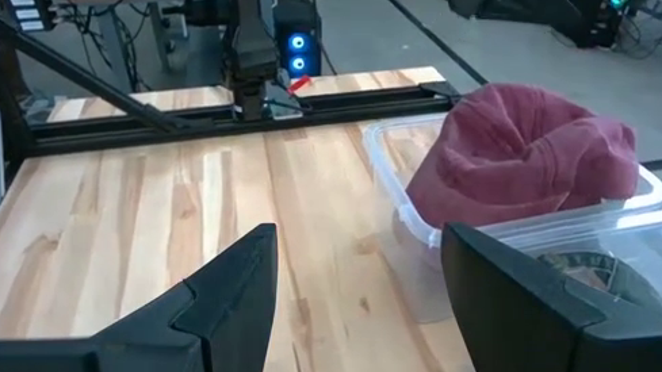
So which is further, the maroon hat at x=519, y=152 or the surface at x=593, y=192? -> Probably the maroon hat at x=519, y=152.
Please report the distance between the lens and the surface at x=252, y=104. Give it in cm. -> About 72.4cm.
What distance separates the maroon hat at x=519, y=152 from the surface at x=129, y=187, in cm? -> Roughly 51.8cm.
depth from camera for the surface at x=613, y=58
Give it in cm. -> 304.1cm from the camera.
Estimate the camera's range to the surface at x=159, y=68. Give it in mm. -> Its depth is about 2620mm.
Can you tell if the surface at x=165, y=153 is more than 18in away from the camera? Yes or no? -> Yes.
